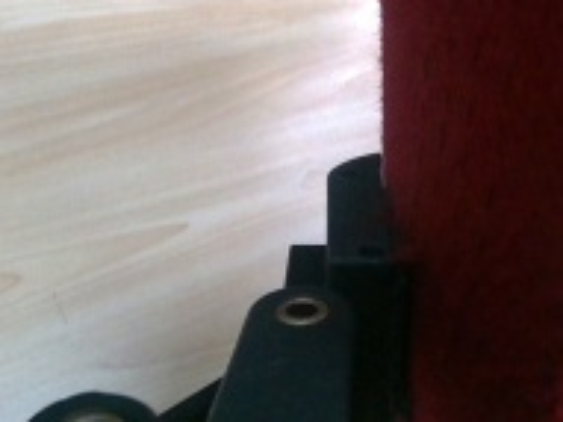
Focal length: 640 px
Please tell me whether the surface at (16, 299) or the surface at (281, 90) is farther from the camera.
[a] the surface at (16, 299)
[b] the surface at (281, 90)

[b] the surface at (281, 90)

Where along the depth axis is the surface at (266, 95), counting from the camera?
[a] 686 mm
[b] 366 mm
[c] 104 mm
[d] 195 mm

[b] 366 mm

Which has more distance from the camera: the surface at (290, 19) or the surface at (225, 216)?
[a] the surface at (290, 19)
[b] the surface at (225, 216)

[a] the surface at (290, 19)

what is distance of the surface at (481, 405) to the camera
[a] 33 mm
[b] 70 mm

[b] 70 mm

Distance of the surface at (169, 104) from the lens?
[a] 216 mm
[b] 347 mm
[c] 134 mm
[d] 83 mm

[b] 347 mm

